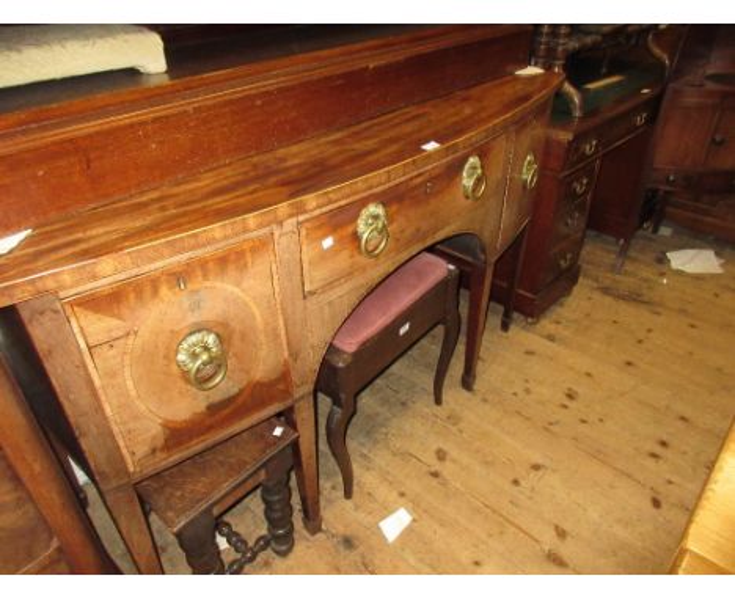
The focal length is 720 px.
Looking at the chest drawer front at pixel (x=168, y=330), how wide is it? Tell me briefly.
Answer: 47 cm wide.
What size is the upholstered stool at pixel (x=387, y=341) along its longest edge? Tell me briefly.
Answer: Best guess, 56 cm.
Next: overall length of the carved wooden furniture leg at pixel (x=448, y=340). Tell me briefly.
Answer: Probably 43 cm.
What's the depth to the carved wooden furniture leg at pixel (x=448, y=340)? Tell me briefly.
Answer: 222 cm, roughly.
